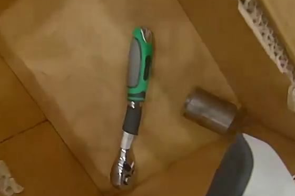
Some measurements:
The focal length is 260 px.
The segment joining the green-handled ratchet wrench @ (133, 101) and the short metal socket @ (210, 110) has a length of 88 millimetres.
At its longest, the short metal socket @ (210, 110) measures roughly 56 millimetres.
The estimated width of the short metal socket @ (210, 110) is 37 millimetres.
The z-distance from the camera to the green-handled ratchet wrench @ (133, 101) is 307 millimetres.
